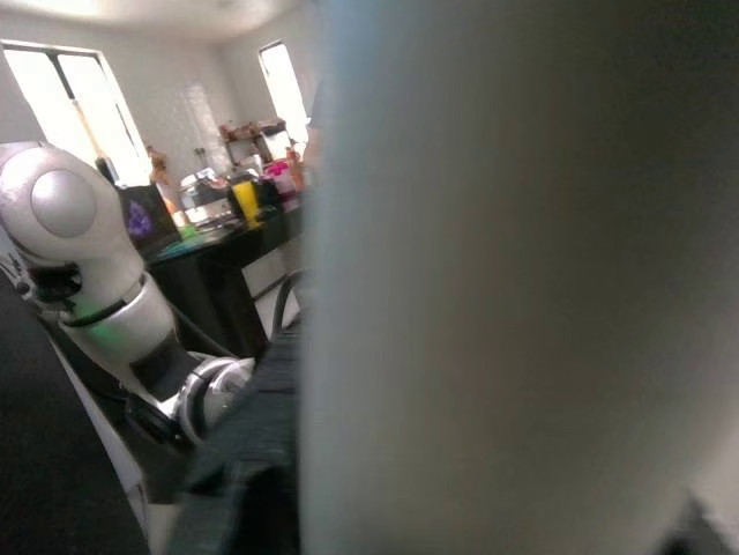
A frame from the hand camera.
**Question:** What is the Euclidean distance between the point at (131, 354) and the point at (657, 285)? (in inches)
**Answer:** 13.8 in.

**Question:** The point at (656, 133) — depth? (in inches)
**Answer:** 1.7 in.

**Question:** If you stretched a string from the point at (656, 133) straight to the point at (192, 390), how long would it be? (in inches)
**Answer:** 14.3 in.

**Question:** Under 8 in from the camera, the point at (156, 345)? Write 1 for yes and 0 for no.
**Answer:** 0

